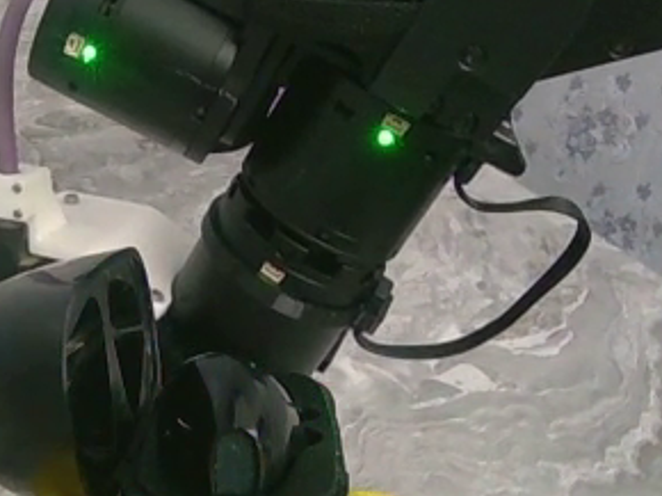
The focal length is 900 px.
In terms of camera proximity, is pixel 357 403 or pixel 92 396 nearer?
pixel 92 396

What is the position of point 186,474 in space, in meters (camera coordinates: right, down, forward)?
(-0.013, 0.019, 0.077)

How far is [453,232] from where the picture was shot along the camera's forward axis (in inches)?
23.78

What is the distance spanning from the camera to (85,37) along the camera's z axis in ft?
0.768

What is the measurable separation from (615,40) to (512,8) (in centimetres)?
2.8

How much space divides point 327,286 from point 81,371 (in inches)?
7.73

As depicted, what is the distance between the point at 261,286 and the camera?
0.271 meters

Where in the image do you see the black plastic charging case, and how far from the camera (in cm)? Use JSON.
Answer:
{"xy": [220, 446], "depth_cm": 7.5}

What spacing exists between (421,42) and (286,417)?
15.4 cm

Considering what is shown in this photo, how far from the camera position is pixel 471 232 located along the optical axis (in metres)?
0.612

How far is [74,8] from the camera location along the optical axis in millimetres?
231

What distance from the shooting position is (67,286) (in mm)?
78

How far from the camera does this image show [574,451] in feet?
1.594

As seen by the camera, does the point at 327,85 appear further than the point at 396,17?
Yes

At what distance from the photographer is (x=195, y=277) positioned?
0.283 meters

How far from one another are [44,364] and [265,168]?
0.193 metres

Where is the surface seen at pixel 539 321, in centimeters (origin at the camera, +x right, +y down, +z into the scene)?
(12.4, 4.4, 56.4)

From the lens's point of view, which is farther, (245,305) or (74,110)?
(74,110)
